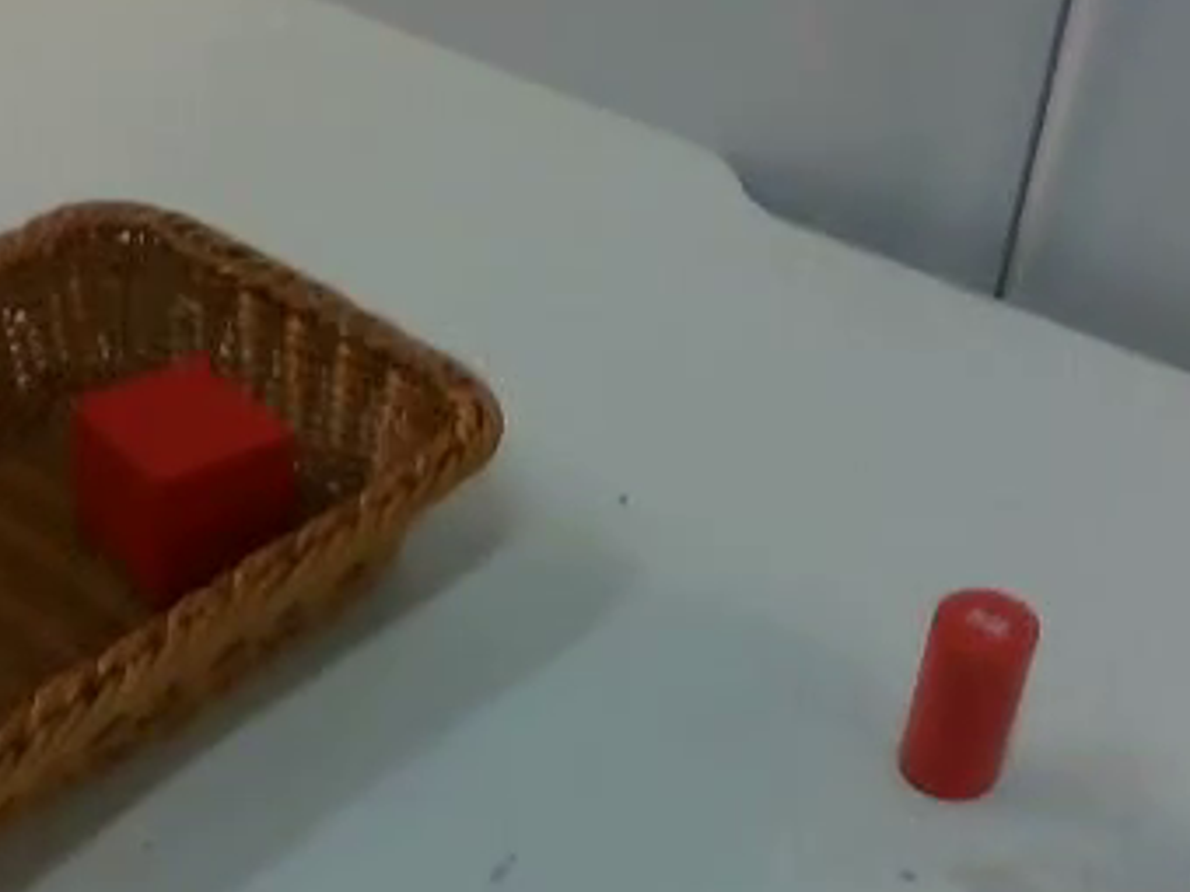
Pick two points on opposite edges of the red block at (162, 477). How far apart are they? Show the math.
Physical span ≈ 6.8 cm
Opposite edges: (86, 527), (268, 409)
Span in pixels = √((268 − 86)² + (527 − 409)²) = 217 px
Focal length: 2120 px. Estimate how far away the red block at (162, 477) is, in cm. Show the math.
Distance = focal length × physical span ÷ span in pixels = 2120 × 6.8 ÷ 217 = 66.4 cm
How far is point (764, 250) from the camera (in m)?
0.839
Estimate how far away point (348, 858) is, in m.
0.598
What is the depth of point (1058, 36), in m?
0.771
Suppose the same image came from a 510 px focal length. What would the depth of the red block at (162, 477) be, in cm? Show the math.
Distance = focal length × physical span ÷ span in pixels = 510 × 6.8 ÷ 217 = 16.0 cm
